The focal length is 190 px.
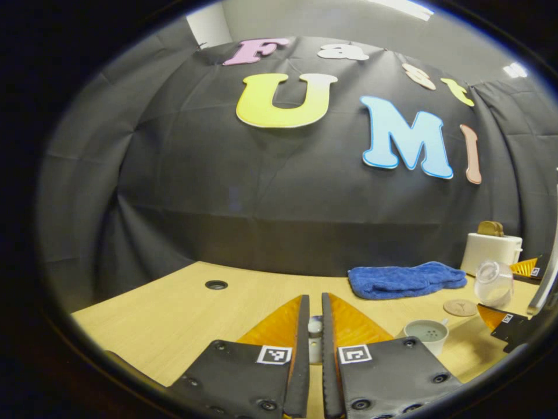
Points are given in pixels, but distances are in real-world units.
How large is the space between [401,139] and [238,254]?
683 mm

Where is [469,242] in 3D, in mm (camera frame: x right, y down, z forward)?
(663, 132, 384)

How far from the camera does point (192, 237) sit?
22.14 inches

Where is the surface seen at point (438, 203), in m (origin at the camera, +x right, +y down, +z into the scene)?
(0.533, -0.028, 0.457)

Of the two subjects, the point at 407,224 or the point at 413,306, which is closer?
the point at 413,306

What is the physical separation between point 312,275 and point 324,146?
17.61 inches

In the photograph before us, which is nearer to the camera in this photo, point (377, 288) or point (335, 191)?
point (377, 288)

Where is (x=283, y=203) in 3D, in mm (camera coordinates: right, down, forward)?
(12, -18, 525)

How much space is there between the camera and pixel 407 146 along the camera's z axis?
0.48 m

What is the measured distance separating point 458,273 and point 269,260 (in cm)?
60.3

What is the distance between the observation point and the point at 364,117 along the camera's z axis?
505 mm

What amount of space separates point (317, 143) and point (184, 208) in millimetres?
476

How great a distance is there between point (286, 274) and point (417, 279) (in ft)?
1.27

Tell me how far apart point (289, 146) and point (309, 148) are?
59 mm

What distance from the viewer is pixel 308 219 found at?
0.52m

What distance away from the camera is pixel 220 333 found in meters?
0.21

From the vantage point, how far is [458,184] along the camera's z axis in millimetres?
440

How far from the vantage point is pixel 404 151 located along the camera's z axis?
0.48m

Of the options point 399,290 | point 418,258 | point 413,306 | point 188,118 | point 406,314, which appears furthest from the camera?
point 188,118

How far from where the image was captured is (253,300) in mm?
347

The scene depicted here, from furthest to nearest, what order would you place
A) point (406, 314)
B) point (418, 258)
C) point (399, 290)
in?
1. point (418, 258)
2. point (399, 290)
3. point (406, 314)

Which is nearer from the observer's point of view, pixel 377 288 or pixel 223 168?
pixel 377 288

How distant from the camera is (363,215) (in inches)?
19.59
